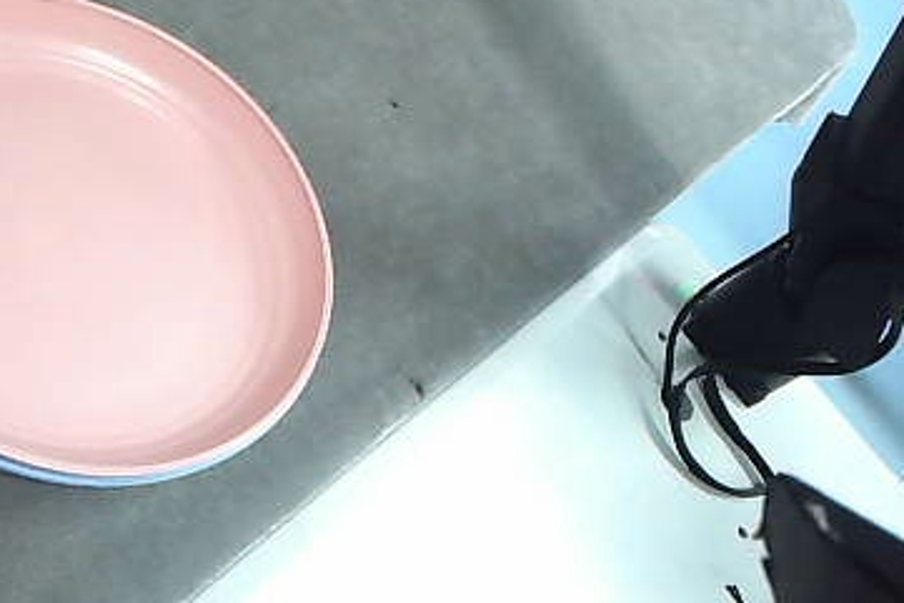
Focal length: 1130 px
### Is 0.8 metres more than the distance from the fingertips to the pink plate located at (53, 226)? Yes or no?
Yes

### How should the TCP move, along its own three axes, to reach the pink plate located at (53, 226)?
Left by 0.125 metres / down by 0.077 metres / forward by 0.311 metres

